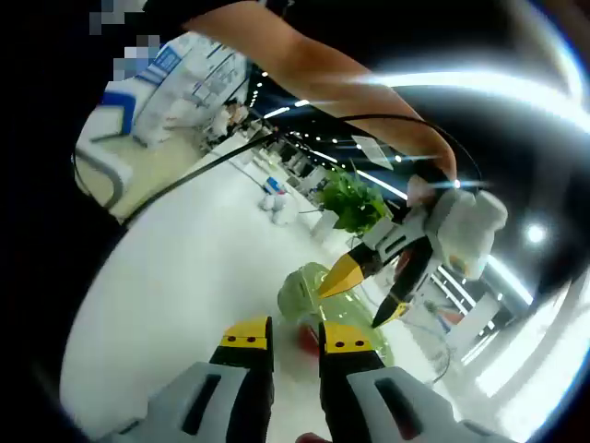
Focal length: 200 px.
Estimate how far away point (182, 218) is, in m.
0.22
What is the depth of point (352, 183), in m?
0.65
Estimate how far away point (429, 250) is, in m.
0.20
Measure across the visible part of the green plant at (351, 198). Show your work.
Real span ≈ 17.0 cm
Edges: (331, 210), (370, 187)
Span in pixels = √((370 - 331)² + (210 - 187)²) = 45 px
